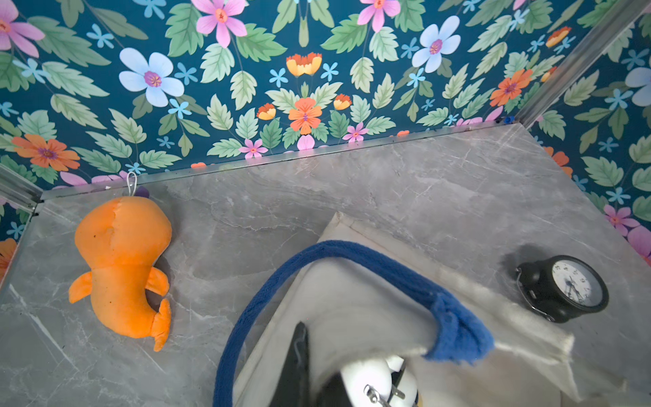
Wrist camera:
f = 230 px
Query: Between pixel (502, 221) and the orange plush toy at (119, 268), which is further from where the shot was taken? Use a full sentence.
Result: Of the orange plush toy at (119, 268) and pixel (502, 221), the one farther from the camera is pixel (502, 221).
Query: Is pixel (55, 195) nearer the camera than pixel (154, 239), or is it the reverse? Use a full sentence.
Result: Of pixel (55, 195) and pixel (154, 239), the camera is closer to pixel (154, 239).
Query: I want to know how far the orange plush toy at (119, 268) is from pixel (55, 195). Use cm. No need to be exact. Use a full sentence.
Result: The distance from the orange plush toy at (119, 268) to pixel (55, 195) is 30 centimeters.
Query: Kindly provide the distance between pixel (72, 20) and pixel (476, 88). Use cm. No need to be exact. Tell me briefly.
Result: The 3D distance between pixel (72, 20) and pixel (476, 88) comes to 72 centimeters.
